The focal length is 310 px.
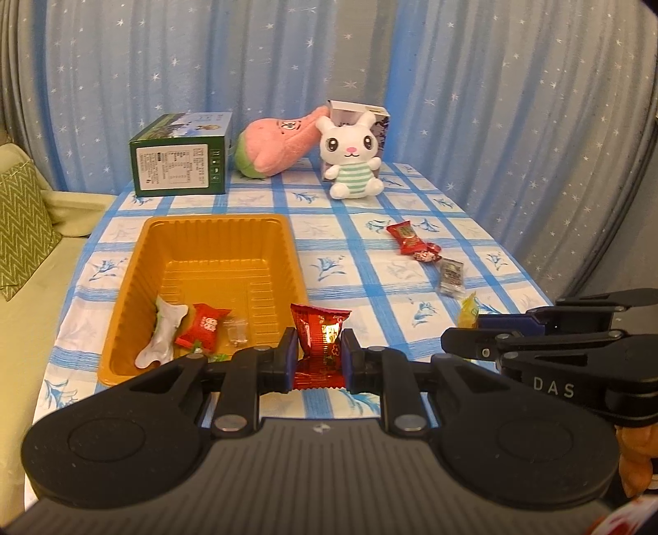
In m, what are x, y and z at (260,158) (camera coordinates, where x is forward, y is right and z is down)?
(0.611, -0.125, -0.212)

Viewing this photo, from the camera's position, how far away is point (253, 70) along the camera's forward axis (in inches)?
29.98

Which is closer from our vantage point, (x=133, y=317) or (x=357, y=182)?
(x=133, y=317)

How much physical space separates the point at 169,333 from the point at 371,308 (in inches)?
10.47

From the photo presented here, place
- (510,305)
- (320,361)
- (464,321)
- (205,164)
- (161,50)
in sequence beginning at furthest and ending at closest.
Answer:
1. (161,50)
2. (205,164)
3. (510,305)
4. (464,321)
5. (320,361)

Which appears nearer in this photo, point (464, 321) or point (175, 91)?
point (464, 321)

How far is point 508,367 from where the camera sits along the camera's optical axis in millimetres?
114

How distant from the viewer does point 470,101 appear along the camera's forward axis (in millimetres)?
777

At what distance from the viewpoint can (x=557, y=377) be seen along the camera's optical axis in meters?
0.087

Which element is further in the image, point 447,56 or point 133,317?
point 447,56

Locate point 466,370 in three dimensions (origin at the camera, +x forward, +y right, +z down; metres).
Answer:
(0.082, 0.044, 0.034)

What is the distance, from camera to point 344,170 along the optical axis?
0.626m

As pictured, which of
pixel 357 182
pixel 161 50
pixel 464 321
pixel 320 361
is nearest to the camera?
pixel 320 361

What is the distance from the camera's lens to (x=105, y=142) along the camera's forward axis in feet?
2.978

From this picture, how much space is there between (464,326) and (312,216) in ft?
1.456

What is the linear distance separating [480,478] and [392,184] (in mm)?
785

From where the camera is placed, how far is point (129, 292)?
0.295 metres

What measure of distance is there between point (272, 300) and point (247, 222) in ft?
0.399

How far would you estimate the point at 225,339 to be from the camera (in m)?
0.343

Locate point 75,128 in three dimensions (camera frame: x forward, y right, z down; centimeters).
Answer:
(84.3, -97.9, -52.5)

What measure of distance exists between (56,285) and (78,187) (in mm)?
505

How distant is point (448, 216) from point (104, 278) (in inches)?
27.59

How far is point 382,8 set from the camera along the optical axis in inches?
23.92
